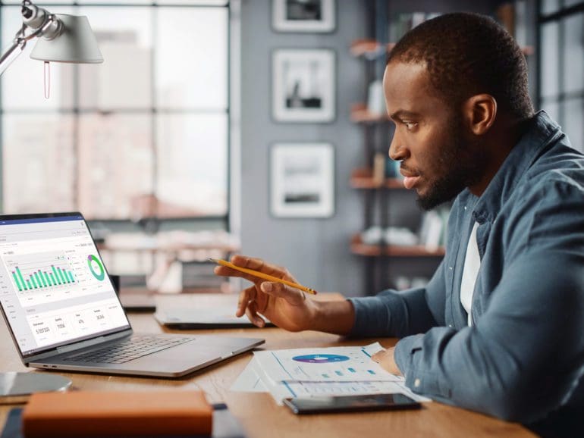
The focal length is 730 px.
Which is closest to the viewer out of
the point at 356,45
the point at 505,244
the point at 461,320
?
the point at 505,244

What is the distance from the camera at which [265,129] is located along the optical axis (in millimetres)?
5156

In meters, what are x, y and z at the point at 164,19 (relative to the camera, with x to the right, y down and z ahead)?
(-0.99, -1.54, 5.65)

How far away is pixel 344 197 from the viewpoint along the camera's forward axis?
5238 millimetres

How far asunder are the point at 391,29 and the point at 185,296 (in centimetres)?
338

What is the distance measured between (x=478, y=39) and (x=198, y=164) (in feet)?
15.3

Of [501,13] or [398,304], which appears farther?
[501,13]

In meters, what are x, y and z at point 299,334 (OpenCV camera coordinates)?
(0.02, 0.25, 1.57)

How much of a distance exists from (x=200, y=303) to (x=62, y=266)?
2.38ft

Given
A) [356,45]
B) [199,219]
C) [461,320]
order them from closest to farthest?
1. [461,320]
2. [356,45]
3. [199,219]

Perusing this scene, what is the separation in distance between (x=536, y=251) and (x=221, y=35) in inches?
194

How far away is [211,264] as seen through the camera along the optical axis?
451 cm

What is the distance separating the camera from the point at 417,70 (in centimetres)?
128

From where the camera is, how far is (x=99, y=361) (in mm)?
1226

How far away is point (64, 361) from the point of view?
122cm

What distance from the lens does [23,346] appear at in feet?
3.97

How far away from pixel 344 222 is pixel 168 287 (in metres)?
1.44

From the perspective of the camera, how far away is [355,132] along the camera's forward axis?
5.21 m

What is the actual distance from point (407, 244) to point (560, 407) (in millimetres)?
3678

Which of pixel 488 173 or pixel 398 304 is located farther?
pixel 398 304

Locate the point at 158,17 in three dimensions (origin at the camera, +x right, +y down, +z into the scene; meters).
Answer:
(-1.03, -1.55, 5.64)

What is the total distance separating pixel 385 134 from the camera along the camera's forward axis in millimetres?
5121
